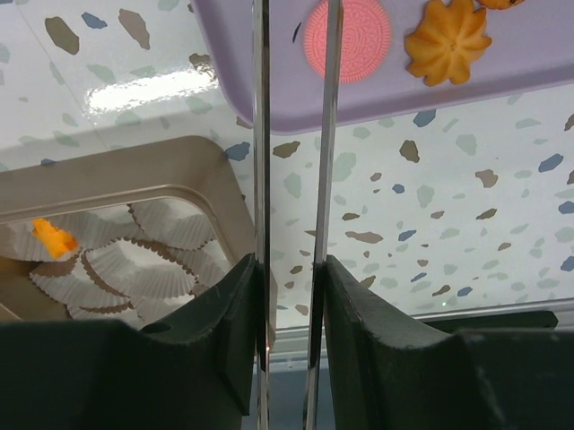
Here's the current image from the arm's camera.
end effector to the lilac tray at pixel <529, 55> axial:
10.9 cm
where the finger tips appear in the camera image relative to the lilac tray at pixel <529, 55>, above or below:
below
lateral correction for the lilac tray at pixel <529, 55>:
right
